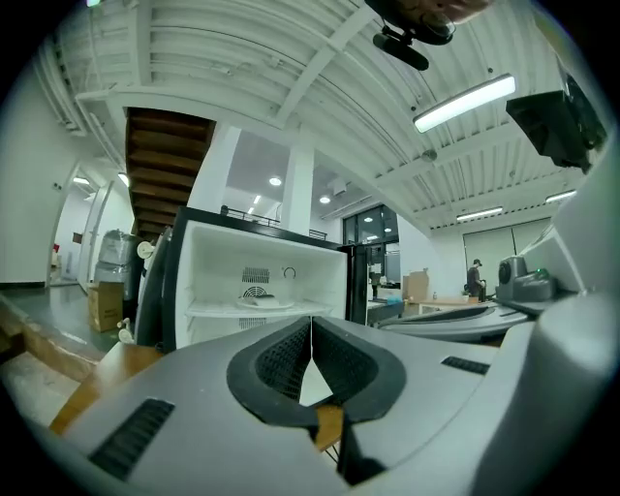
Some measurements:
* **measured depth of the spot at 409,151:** 90.0 inches
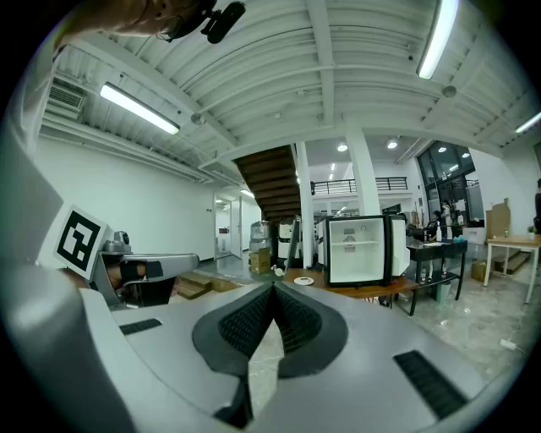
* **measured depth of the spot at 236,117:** 88.1 inches
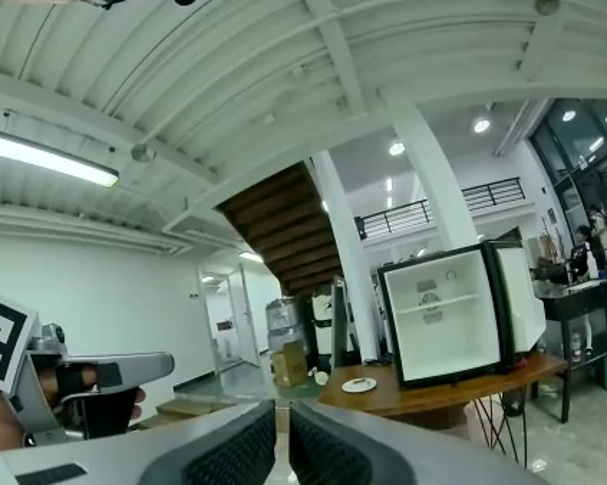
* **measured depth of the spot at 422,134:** 97.5 inches
